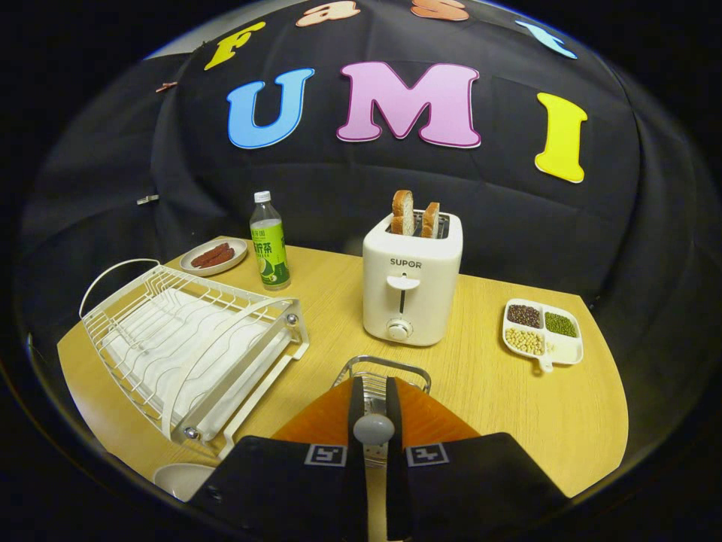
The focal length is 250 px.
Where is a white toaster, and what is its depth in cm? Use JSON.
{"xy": [410, 283], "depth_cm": 27.3}
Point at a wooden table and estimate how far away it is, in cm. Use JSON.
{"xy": [553, 421], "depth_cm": 20.1}
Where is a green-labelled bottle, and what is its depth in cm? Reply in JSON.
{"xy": [269, 245], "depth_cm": 40.3}
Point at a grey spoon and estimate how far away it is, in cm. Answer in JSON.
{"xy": [372, 428], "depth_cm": 8.2}
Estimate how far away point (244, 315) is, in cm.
20.8
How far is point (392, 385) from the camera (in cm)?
13.2
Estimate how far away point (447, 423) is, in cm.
8.8
